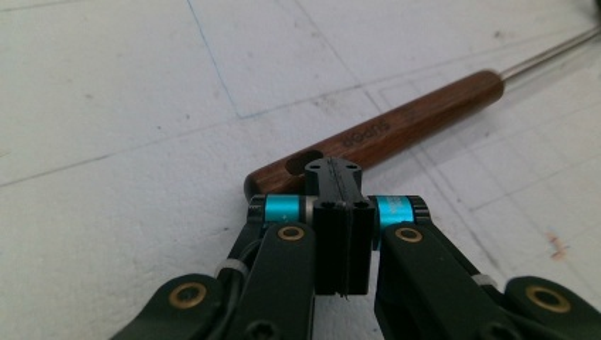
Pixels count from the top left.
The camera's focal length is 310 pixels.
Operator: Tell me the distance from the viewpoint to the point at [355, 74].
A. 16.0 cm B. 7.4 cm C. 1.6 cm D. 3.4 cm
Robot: A
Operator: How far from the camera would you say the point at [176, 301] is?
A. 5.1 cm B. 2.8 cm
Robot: A
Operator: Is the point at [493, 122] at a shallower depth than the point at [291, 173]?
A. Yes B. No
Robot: B
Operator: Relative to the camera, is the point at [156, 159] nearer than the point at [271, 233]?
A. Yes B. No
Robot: B
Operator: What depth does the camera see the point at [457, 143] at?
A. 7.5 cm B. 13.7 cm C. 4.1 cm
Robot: B
